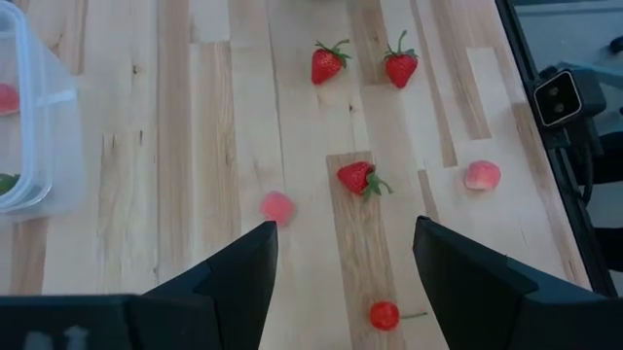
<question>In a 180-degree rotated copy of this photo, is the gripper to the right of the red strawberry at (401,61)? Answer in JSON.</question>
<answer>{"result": "yes"}</answer>
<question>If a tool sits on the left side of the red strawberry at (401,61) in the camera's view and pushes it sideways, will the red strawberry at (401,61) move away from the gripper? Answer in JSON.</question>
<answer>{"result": "yes"}</answer>
